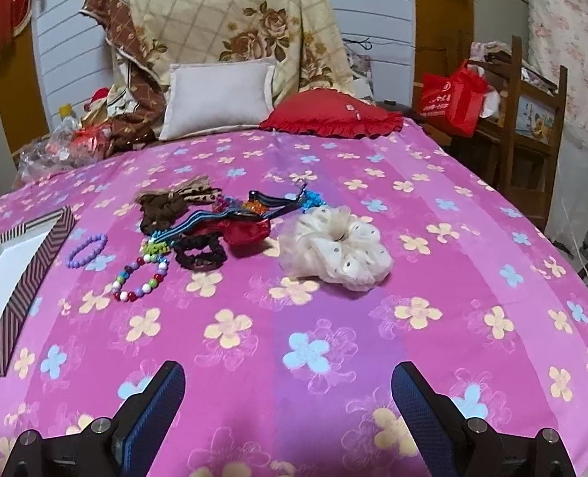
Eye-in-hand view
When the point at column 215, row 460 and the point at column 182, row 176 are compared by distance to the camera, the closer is the point at column 215, row 460.
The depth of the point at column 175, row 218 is 38 cm.
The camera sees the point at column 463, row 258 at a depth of 30 cm.
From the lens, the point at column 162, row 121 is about 93 cm away.
